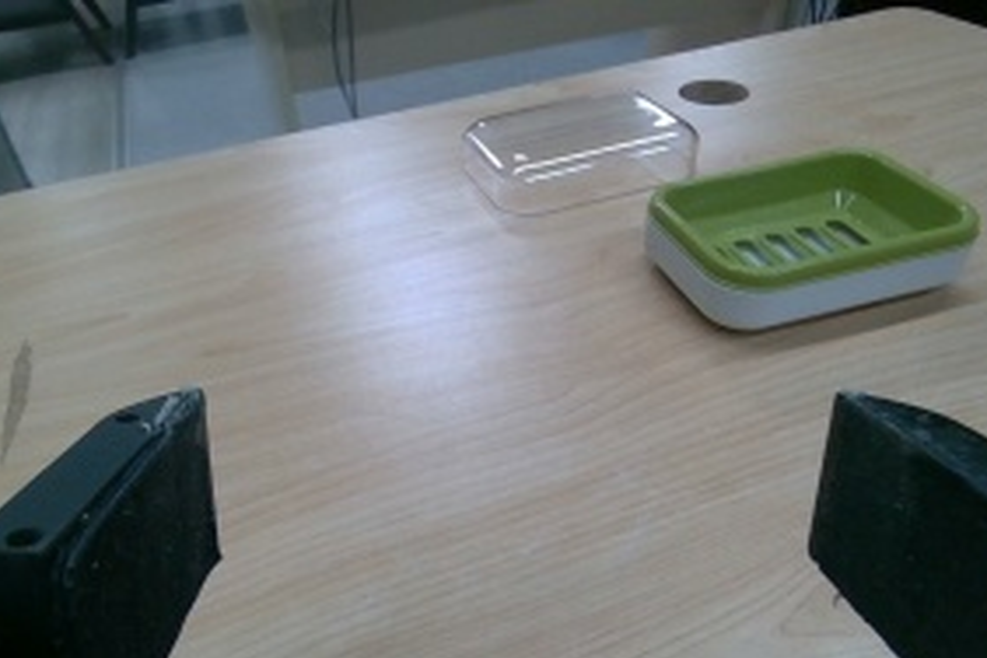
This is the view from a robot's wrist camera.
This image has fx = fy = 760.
Can I get the width of the green soap dish, in inches? A rough figure will do. Answer in JSON. -> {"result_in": 5}
what depth is the green soap dish at
Measure in inches. A rough figure will do. Answer in JSON. -> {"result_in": 15}
